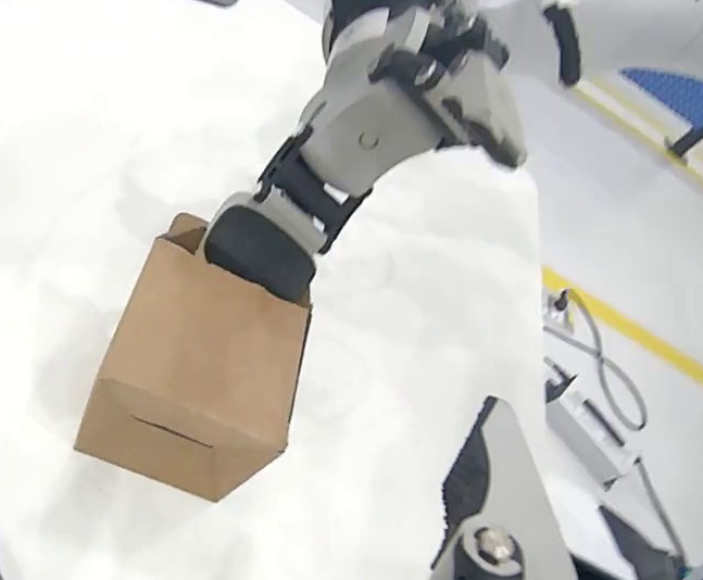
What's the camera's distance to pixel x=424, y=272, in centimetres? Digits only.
48.3
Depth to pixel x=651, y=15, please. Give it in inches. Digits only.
13.2
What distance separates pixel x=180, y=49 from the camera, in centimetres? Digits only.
47.3
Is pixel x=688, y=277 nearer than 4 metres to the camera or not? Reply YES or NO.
YES.
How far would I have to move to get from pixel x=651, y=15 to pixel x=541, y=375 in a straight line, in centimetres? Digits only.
27.2
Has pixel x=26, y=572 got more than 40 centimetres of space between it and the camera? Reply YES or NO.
NO.
